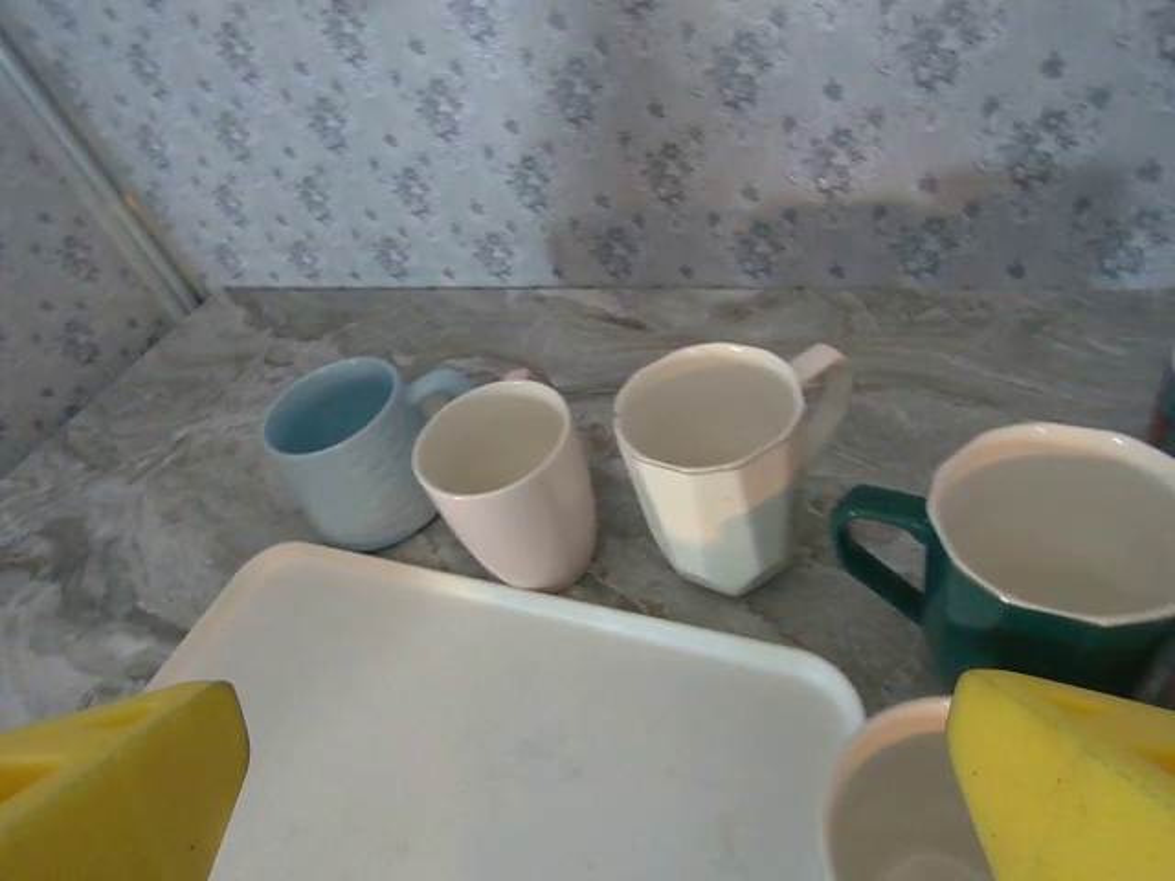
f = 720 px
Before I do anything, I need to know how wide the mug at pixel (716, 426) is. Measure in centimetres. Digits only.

8.6

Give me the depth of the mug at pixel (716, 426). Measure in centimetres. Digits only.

34.6

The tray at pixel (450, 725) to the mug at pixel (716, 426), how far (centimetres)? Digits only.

19.9

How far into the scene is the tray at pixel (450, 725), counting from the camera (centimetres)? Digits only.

35.8

